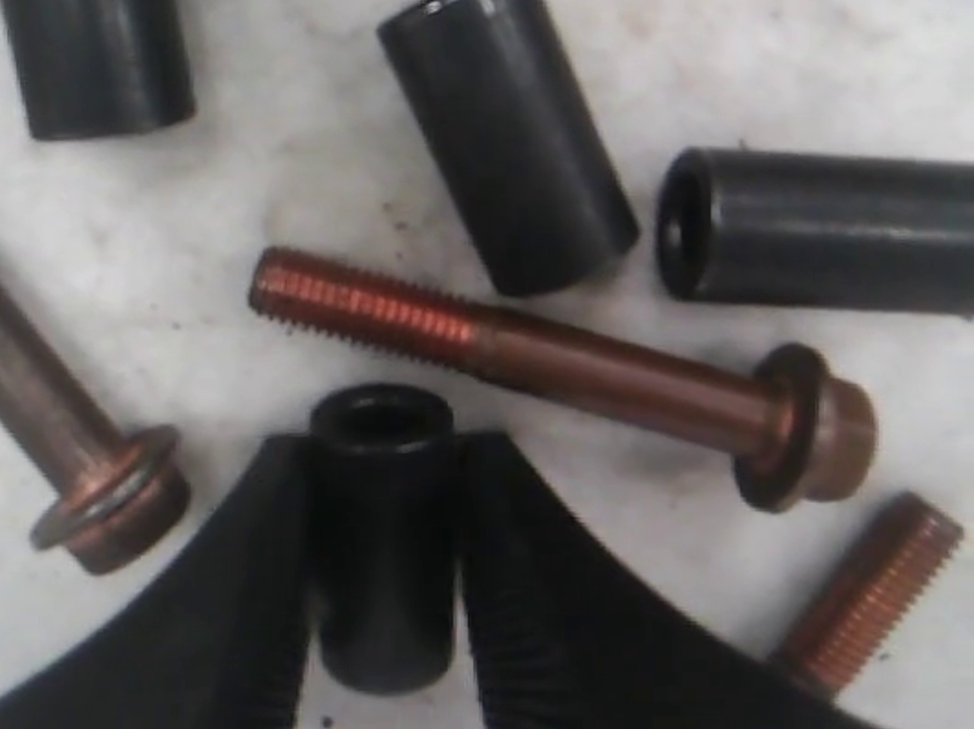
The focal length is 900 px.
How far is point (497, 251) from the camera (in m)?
0.099
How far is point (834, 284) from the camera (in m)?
0.099
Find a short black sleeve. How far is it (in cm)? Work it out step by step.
Position in the image: (384, 539)
Edges: (383, 384), (383, 695)
Span in pixels = 695 − 384 = 311 px
True span ≈ 3.7 cm
Depth = focal length × true span / span in pixels = 900 × 3.7 / 311 = 10.7 cm
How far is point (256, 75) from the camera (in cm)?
10.5
